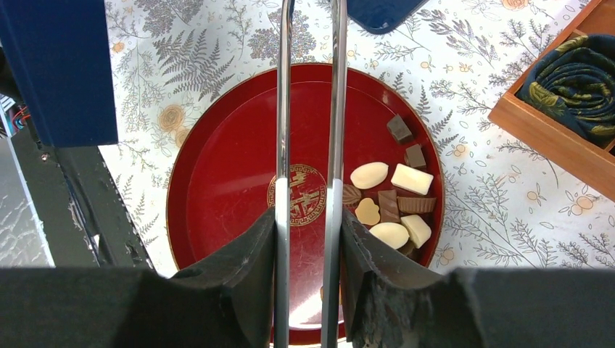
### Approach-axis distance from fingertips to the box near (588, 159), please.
9.8 cm

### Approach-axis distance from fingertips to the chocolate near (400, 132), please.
15.6 cm

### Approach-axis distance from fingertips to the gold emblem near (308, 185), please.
13.7 cm

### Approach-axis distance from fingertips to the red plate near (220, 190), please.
14.8 cm

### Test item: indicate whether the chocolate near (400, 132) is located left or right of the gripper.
right

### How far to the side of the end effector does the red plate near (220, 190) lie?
left: 10.7 cm

